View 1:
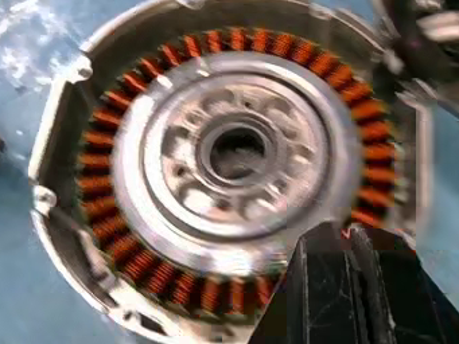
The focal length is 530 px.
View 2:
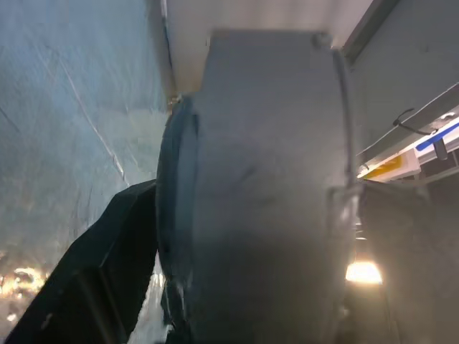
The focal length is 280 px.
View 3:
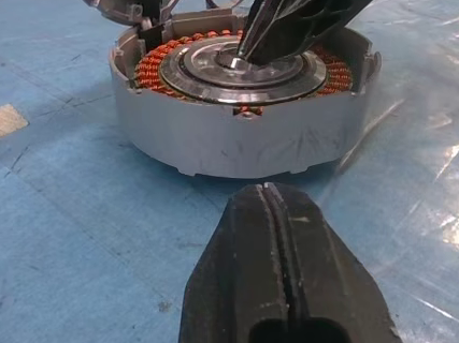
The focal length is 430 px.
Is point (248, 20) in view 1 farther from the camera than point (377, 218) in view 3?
yes

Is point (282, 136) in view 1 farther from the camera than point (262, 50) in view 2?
yes

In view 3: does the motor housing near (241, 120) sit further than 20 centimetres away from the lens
no

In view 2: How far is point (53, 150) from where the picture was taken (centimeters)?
14.9 centimetres

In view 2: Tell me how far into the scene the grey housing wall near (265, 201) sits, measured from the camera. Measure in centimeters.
6.0 centimetres

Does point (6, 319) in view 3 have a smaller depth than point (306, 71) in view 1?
yes

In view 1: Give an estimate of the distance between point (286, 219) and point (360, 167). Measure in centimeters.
2.3 centimetres

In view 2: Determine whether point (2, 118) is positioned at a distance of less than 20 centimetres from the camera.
yes

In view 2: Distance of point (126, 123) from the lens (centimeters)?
30.3 centimetres

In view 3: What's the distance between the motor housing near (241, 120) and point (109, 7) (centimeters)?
7.1 centimetres

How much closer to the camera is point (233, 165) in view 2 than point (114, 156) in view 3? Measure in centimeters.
9.3 centimetres

